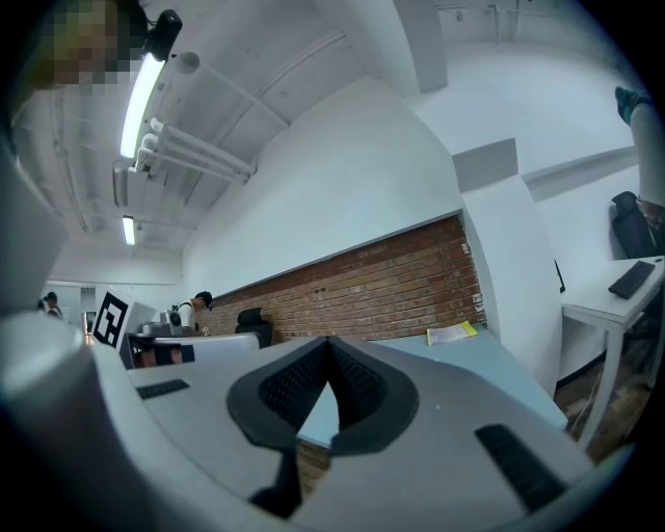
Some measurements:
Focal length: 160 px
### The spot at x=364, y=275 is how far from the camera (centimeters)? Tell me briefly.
The spot at x=364, y=275 is at a depth of 109.4 cm.

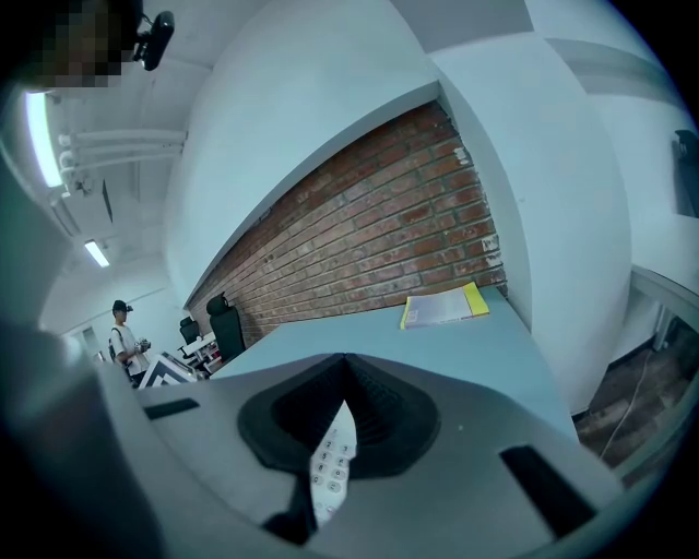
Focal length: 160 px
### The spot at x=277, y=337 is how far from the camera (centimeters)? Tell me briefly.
The spot at x=277, y=337 is at a depth of 87.6 cm.

